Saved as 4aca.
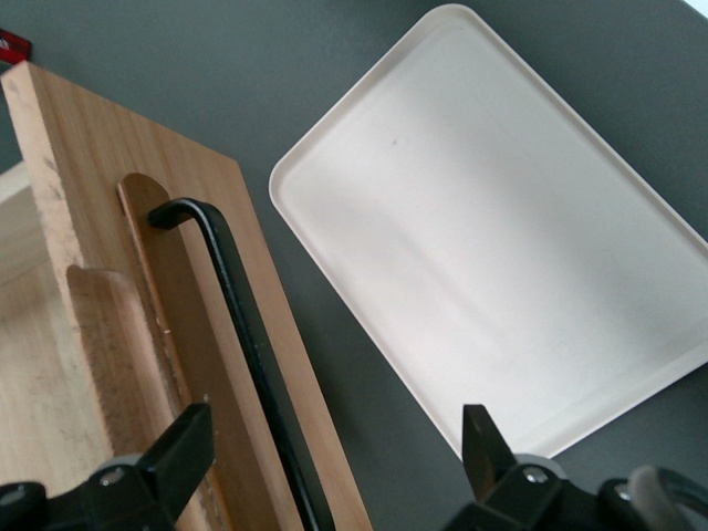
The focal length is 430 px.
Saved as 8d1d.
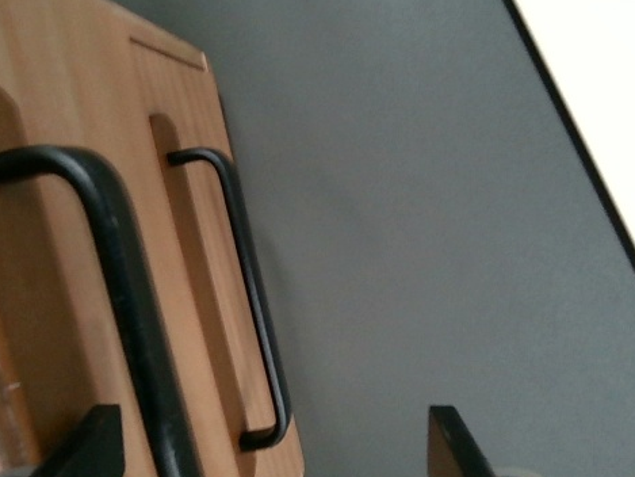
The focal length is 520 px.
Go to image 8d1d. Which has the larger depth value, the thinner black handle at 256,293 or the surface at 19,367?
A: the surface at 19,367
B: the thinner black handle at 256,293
B
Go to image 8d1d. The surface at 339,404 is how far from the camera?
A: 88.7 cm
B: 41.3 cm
B
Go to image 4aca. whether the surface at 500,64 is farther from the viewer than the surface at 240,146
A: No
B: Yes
A
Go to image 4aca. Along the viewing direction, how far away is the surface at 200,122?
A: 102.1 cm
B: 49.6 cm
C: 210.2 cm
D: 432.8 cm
B
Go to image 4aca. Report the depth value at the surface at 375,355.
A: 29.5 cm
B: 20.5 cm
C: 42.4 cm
C
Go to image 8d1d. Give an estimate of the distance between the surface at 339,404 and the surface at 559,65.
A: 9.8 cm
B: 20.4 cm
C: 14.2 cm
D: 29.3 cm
D
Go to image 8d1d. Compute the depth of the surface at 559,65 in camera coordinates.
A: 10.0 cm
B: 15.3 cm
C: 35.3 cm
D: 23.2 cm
C
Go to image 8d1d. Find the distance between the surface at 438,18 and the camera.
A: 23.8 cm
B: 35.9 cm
B
